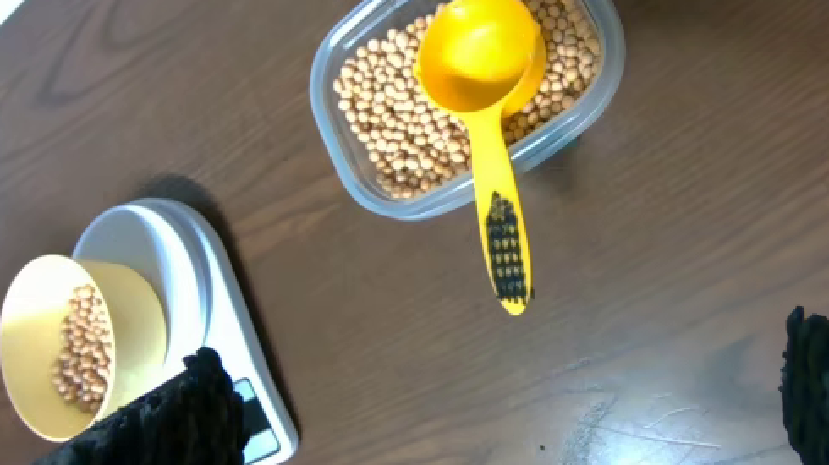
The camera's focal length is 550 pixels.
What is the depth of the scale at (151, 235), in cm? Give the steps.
Physical size ≈ 21.7 cm
Edge pixels: (117, 206), (292, 452)
Apparent size = sqrt((292 - 117)^2 + (452 - 206)^2) = 302 px
Distance = focal length * physical size / apparent size = 550 * 21.7 / 302 = 39.5 cm
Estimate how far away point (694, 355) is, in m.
0.292
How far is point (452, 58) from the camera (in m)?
0.287
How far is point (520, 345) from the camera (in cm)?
32.7
